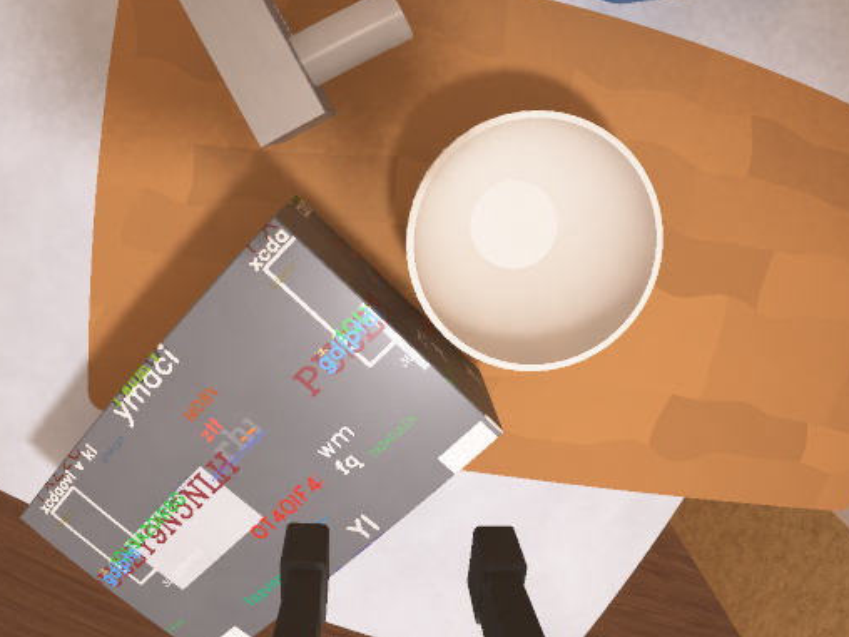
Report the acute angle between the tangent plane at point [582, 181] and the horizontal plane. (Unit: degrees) 49
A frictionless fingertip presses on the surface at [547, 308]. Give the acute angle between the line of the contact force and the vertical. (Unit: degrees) 52
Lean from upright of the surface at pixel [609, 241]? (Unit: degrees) 35
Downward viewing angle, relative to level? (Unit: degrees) 73
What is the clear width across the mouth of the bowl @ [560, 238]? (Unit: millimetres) 110
